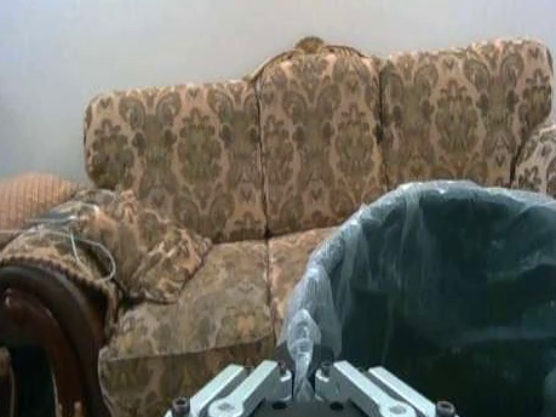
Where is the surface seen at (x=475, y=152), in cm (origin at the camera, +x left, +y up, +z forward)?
(-85.8, 18.3, 170.4)

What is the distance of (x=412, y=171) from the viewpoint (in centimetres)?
160.8

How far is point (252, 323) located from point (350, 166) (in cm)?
76.9

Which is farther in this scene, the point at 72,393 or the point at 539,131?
the point at 539,131

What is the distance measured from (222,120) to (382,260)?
1.482 meters

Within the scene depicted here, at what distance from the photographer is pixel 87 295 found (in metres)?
1.188

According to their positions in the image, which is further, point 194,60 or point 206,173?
point 194,60

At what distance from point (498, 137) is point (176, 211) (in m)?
1.413

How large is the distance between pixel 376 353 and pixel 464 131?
1626 mm

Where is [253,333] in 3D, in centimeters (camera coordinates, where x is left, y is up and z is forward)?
(7.1, -27.8, 115.5)

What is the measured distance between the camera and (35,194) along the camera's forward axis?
162.2cm

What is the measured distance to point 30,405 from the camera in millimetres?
1302

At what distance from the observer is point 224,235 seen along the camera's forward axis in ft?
5.546

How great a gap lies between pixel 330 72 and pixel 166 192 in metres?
0.797

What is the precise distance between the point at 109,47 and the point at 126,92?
32.0cm

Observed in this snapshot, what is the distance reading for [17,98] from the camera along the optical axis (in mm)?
1897

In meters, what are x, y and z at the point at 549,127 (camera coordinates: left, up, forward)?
(-1.159, 0.257, 1.672)

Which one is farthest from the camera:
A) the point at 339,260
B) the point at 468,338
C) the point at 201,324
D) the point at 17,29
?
the point at 17,29

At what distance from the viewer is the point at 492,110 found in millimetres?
1700

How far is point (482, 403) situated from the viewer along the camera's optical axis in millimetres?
286

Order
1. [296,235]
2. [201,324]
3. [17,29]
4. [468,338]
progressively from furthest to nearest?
[17,29], [296,235], [201,324], [468,338]

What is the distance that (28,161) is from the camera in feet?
6.419
